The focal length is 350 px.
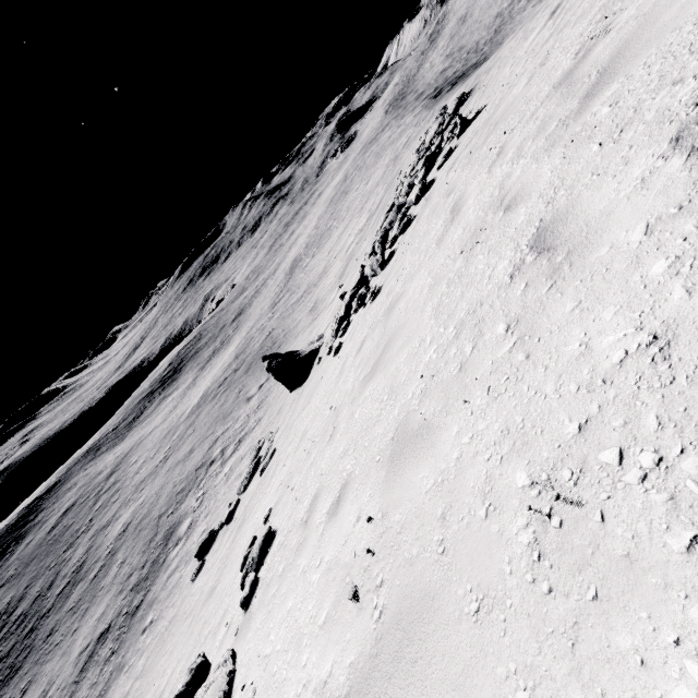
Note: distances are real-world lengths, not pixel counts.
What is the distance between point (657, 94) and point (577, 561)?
3290 mm

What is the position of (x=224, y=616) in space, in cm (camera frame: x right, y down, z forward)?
(-253, 542, 707)

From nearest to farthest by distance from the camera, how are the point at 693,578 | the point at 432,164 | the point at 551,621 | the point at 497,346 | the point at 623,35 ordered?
the point at 693,578 → the point at 551,621 → the point at 497,346 → the point at 623,35 → the point at 432,164

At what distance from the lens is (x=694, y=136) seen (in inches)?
79.0

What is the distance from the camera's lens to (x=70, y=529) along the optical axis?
33906 millimetres

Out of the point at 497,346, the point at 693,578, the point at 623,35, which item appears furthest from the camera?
the point at 623,35

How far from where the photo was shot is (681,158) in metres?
2.01

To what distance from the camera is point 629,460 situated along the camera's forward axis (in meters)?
1.38

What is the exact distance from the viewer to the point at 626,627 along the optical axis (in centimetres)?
112

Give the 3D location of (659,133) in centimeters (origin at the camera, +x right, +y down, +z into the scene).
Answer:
(205, -142, 231)

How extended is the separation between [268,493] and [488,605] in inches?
359

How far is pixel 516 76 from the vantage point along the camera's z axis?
9148 mm

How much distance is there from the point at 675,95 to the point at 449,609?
139 inches

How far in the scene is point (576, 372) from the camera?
1.86 meters

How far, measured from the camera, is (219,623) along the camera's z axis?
715cm

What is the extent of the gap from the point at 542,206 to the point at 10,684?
3800cm

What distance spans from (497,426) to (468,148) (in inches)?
350

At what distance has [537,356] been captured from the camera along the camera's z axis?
2221 millimetres

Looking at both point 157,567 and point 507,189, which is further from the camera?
point 157,567

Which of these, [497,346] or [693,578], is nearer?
[693,578]

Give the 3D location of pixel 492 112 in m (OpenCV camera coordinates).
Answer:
(3.69, -6.07, 8.98)

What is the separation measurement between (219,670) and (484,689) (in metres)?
4.92

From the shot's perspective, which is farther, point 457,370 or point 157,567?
point 157,567
